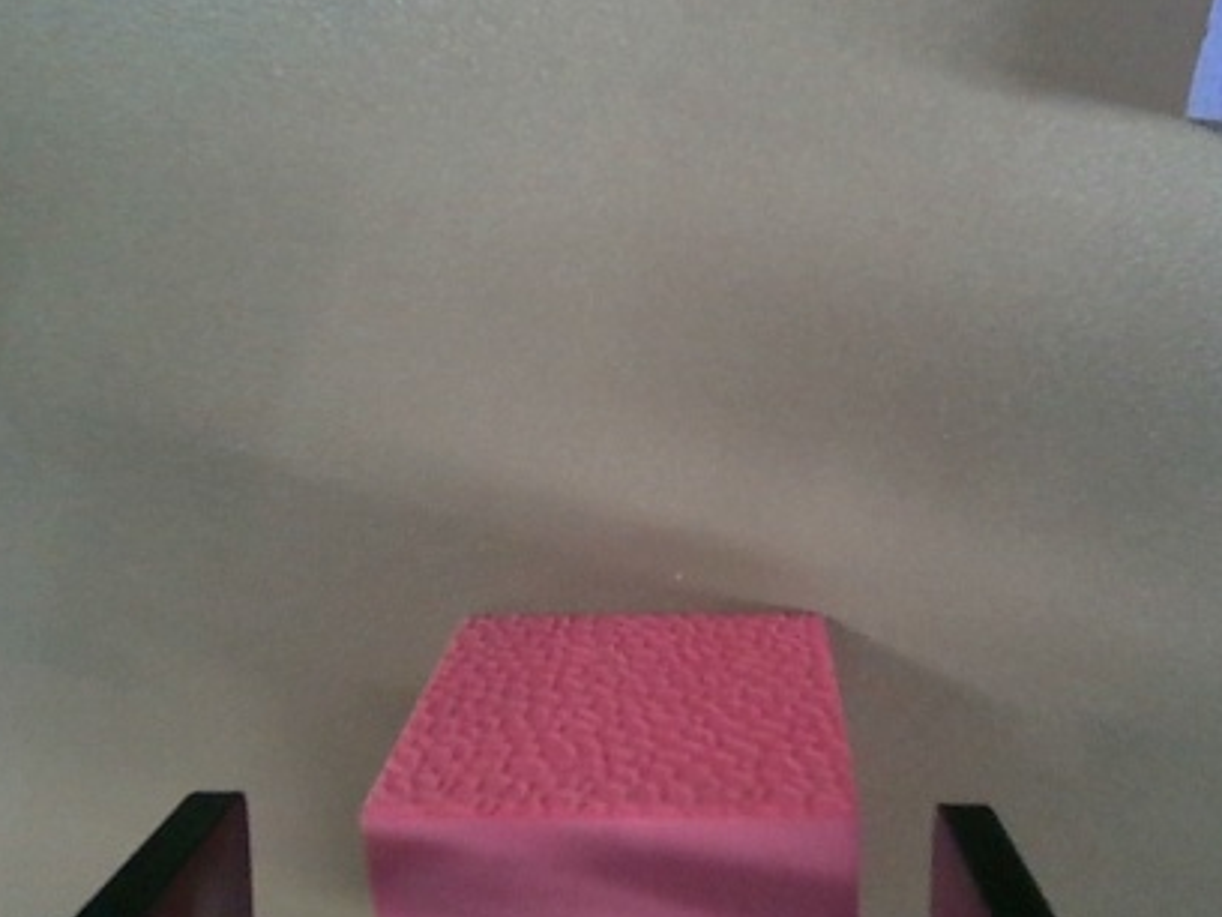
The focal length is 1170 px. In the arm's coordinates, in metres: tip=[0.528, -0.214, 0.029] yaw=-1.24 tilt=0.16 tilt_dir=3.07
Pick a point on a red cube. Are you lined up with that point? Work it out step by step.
Red cube: pixel (612, 873)
Spot straight below the gripper: (592, 859)
Error right in the picture ≈ 0.005 m
Error up in the picture ≈ 0.013 m
Picture right, in the arm's axes = (cos(yaw), sin(yaw)) = (cos(-1.24), sin(-1.24)) = (0.325, -0.946)
Picture up, in the arm's axes = (-sin(yaw), cos(yaw)) = (0.946, 0.325)
Move = error right × picture right + error up × picture up = 0.005 × (0.325, -0.946) + 0.013 × (0.946, 0.325) = (0.014, -0.001) m
Goal = tip + move = (0.528, -0.214) + (0.014, -0.001) = (0.542, -0.215) m
Length of the move = √(0.014² + (-0.001)²) = 0.014 m
Lined up (within 0.02 m)? 0.014 < 0.02, so yes
